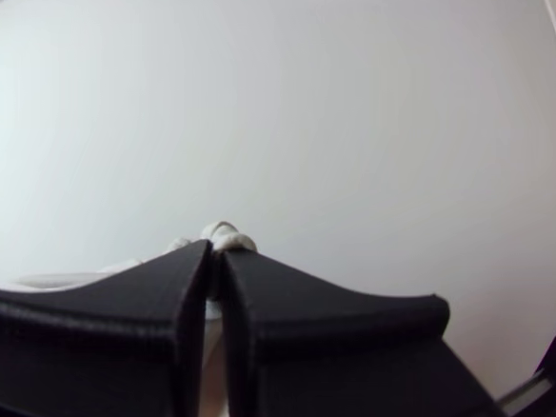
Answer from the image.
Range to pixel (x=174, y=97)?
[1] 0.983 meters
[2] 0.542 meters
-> [2]
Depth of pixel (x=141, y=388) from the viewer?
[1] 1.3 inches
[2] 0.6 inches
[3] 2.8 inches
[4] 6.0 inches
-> [1]
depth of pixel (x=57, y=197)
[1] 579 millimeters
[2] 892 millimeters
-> [1]
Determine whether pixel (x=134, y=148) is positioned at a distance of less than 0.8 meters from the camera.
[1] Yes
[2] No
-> [1]
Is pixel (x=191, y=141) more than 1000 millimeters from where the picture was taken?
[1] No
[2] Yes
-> [1]
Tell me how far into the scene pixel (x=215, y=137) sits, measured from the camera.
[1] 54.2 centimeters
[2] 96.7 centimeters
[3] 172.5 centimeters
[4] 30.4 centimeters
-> [1]
